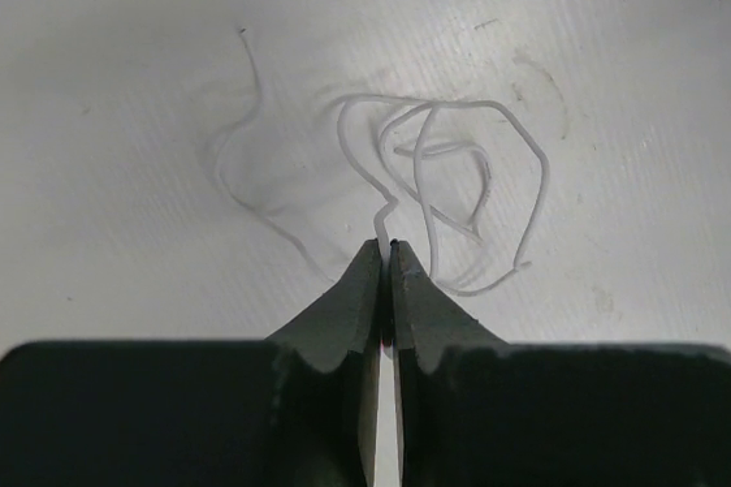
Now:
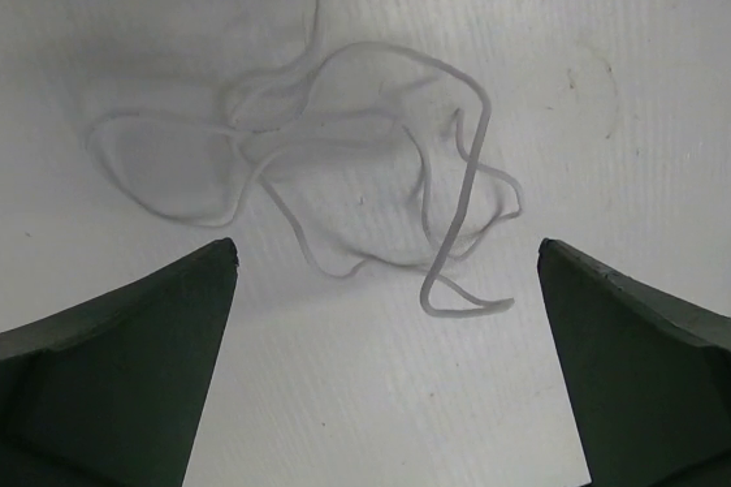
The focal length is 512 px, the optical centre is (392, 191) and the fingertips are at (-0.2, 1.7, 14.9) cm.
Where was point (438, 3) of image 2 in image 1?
[386, 48]
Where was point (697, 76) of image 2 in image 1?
[634, 71]
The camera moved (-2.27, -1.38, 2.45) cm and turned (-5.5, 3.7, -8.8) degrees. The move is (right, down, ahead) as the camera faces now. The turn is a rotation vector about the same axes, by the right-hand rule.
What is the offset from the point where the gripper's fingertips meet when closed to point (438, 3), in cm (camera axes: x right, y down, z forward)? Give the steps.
Match in image 1: (386, 48)
Lens distortion: small
With the camera's turn undone = (386, 48) rotated by (5.5, -3.7, 8.8) degrees = (379, -8)
Parallax in x = 379 - 438 = -59 px
Pixels from centre = 379 - 392 = -13 px
Depth = (focal length × move right - pixels from centre × move ahead) / parallax = (512 × (-2.27) - (-13) × 2.45) / (-59) = (-1162.24 - (-31.85)) / (-59) = -1130.39 / (-59) = 19.2 cm
Right of the camera = (x - centre x) × depth / focal length = (438 - 392) × 19.2 / 512 = 1.7 cm
Down from the camera = (y - centre y) × depth / focal length = (3 - 191) × 19.2 / 512 = -7.0 cm
From the fingertips = (right, down, depth) - fingertips = (1.7, -7.0, 19.2) - (-0.2, 1.7, 14.9) = (1.9, -8.7, 4.3) cm
Between the fingers? no
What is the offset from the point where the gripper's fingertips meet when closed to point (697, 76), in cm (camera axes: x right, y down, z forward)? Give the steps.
Match in image 1: (634, 71)
Lens distortion: small
With the camera's turn undone = (634, 71) rotated by (5.5, -3.7, 8.8) degrees = (619, 59)
Parallax in x = 619 - 697 = -78 px
Pixels from centre = 619 - 392 = 227 px
Depth = (focal length × move right - pixels from centre × move ahead) / parallax = (512 × (-2.27) - 227 × 2.45) / (-78) = (-1162.24 - 556.15) / (-78) = -1718.39 / (-78) = 22.0 cm
Right of the camera ≈ 13.2 cm
Down from the camera ≈ -5.1 cm
From the fingertips = (right, down, depth) - fingertips = (13.2, -5.1, 22.0) - (-0.2, 1.7, 14.9) = (13.4, -6.8, 7.1) cm
Between the fingers? no
